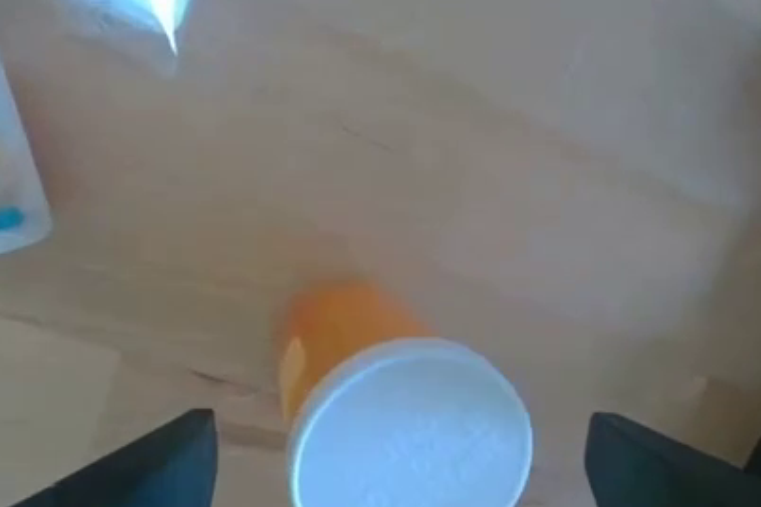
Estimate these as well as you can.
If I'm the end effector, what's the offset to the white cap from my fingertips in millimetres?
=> left: 1, then down: 0, then back: 5
